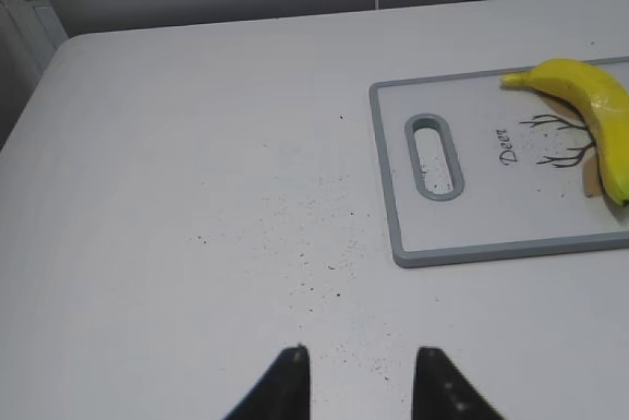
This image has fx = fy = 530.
**From the jaws, how far left or right is the banana?
A) 21 cm right
B) 21 cm left**
A

**Moving forward 20 cm along where it's aimed, does the hand stay short of the banana?
A) No
B) Yes**
B

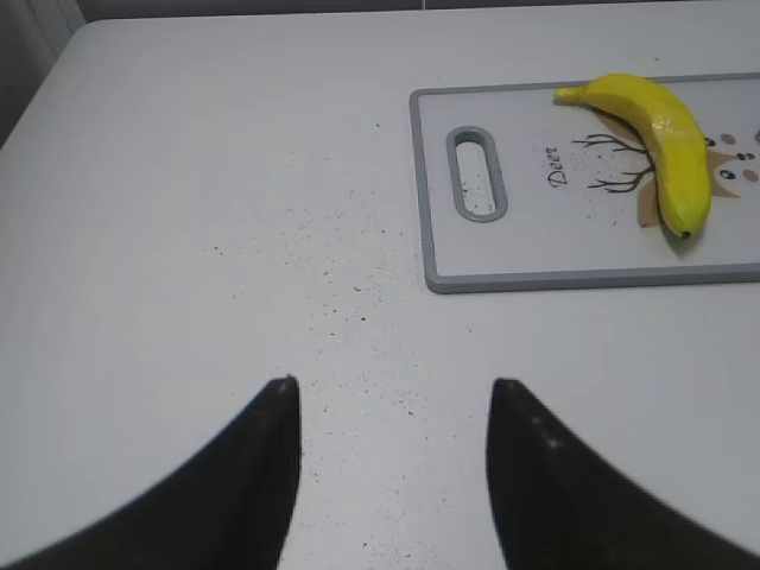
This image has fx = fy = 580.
**From the jaws, how far left or right is the banana?
A) 21 cm right
B) 21 cm left**
A

**Moving forward 60 cm along where it's aimed, does the hand stay short of the banana?
A) No
B) Yes**
A

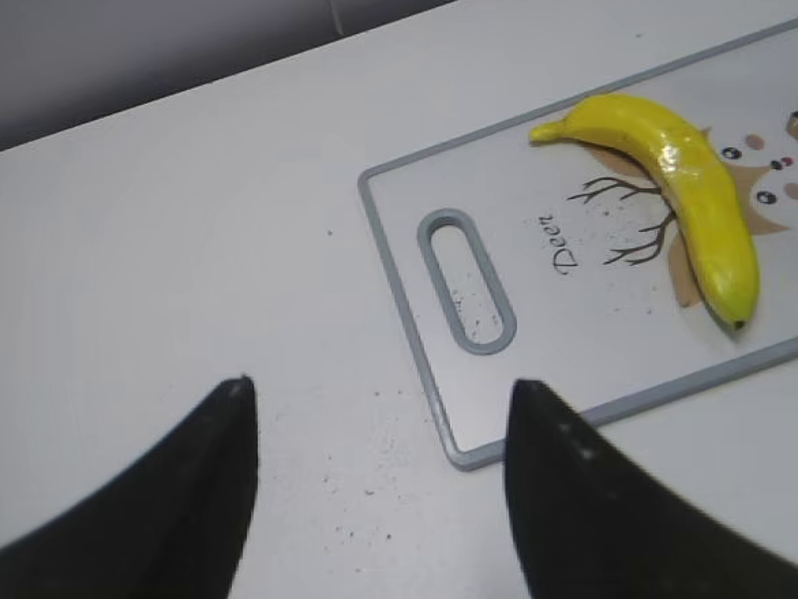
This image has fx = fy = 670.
**From the jaws, how far left or right is the banana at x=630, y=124?
A) 17 cm right
B) 17 cm left**
A

**Moving forward 14 cm along where it's aimed, does the hand stay short of the banana?
A) Yes
B) No**
A

